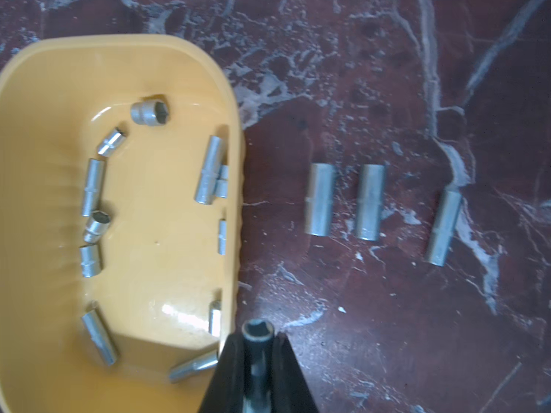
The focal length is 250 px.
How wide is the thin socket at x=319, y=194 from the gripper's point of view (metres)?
0.018 m
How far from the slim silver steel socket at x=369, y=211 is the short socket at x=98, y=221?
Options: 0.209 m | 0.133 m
0.209 m
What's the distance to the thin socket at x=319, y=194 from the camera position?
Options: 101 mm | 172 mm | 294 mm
172 mm
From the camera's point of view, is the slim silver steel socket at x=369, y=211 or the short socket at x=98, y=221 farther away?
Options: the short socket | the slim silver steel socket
the short socket
